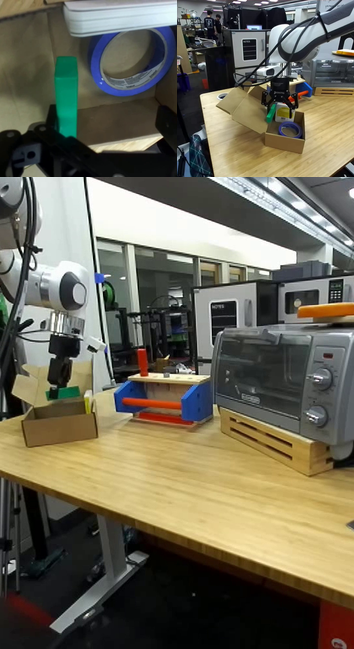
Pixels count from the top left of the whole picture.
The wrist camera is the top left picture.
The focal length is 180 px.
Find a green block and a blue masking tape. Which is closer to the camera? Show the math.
Green block: pixel (66, 98), depth ≈ 13.4 cm
Blue masking tape: pixel (96, 65), depth ≈ 21.1 cm
Depths: 13.4 < 21.1
Closer: green block
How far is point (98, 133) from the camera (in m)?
0.240
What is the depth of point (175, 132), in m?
0.130
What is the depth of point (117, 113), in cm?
26.7
